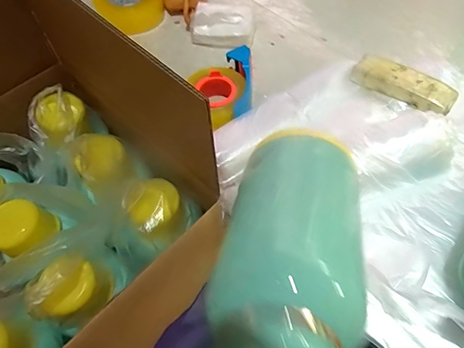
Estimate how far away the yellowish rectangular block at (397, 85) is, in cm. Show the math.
Edge pixels: (355, 65), (453, 105)
True span ≈ 17.8 cm
Span in pixels = √((453 − 355)² + (105 − 65)²) = 106 px
Focal length ≈ 380 px
Distance from the camera = focal length × true span ÷ span in pixels = 380 × 17.8 ÷ 106 = 63.8 cm
